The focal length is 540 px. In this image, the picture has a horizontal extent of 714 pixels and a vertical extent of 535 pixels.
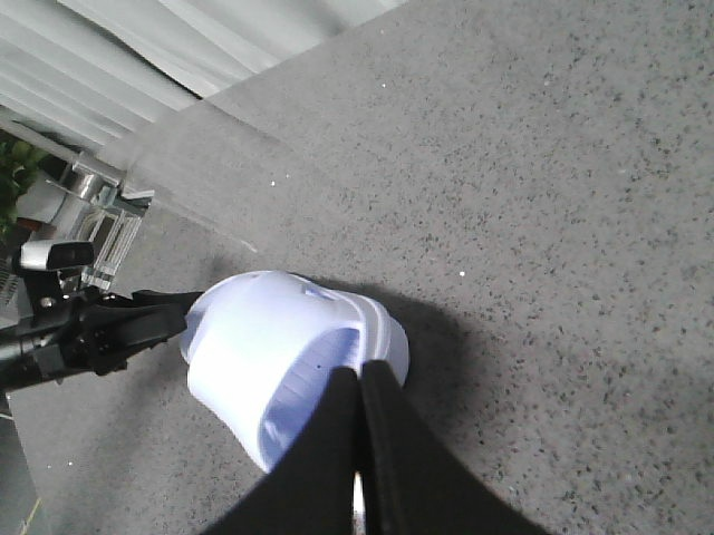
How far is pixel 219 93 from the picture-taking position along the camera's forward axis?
0.901 meters

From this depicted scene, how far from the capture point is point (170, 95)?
3.367 ft

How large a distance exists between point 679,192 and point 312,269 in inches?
10.83

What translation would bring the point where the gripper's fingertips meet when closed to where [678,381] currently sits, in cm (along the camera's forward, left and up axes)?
(9.8, -12.3, -1.7)

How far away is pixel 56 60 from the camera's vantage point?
3.471ft

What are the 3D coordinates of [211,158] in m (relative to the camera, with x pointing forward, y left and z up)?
(0.780, 0.214, 0.139)

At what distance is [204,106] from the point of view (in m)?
0.936

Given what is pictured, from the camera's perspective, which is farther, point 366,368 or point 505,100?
point 505,100

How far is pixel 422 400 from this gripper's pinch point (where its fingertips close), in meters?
0.196

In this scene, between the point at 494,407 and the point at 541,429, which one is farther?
the point at 494,407

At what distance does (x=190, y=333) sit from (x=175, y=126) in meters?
0.729

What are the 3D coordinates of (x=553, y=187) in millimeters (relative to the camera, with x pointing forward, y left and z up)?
(300, -105, 37)

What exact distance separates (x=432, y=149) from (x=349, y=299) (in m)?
0.148

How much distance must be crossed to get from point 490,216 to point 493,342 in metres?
0.080

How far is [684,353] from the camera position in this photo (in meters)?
0.218

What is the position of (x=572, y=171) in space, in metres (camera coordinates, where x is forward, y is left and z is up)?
(0.296, -0.114, 0.046)

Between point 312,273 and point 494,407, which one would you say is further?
point 312,273

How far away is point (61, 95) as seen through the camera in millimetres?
1301

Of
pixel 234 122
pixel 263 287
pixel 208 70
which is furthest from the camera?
pixel 208 70

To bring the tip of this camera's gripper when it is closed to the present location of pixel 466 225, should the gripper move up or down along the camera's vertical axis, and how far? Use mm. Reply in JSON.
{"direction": "up", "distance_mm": 51}

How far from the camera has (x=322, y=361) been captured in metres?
0.294

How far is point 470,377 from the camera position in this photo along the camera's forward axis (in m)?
0.287

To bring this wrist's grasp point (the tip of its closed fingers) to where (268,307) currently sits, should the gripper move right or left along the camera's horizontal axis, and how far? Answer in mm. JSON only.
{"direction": "left", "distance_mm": 56}

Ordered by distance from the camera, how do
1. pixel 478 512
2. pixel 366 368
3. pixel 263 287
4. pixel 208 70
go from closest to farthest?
pixel 478 512
pixel 366 368
pixel 263 287
pixel 208 70

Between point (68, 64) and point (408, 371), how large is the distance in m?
1.043

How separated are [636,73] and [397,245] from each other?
0.571 feet

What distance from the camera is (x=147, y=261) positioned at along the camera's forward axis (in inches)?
31.24
